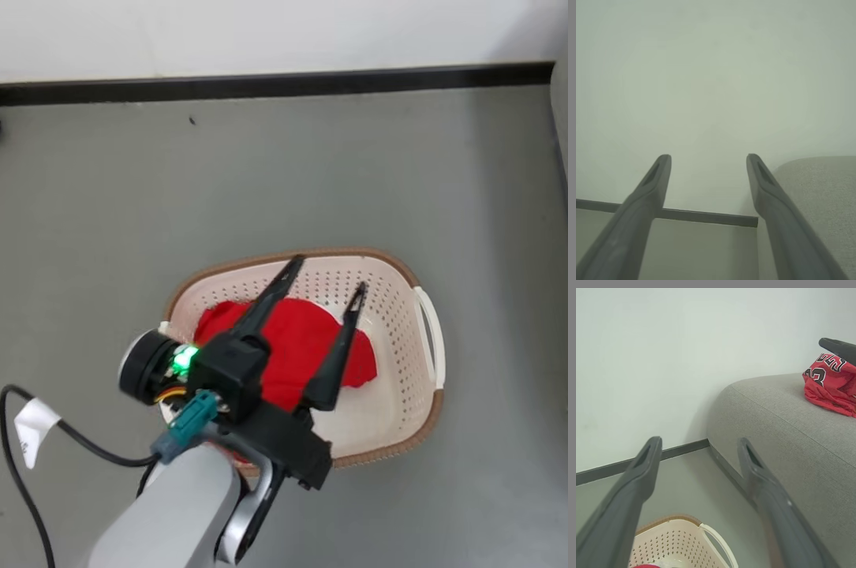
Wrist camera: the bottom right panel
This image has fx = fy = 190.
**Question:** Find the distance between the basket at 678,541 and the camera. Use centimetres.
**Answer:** Approximately 42.1 cm.

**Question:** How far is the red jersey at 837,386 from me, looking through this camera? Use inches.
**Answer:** It's 18.8 in away.

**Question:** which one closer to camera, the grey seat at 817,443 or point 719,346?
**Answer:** It's the grey seat at 817,443.

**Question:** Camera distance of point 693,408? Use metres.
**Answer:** Close to 0.677 m.

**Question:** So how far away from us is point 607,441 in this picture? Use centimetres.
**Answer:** The camera is 54.3 cm from point 607,441.

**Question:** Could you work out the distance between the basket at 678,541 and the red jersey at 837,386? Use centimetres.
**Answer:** Just about 53.3 cm.

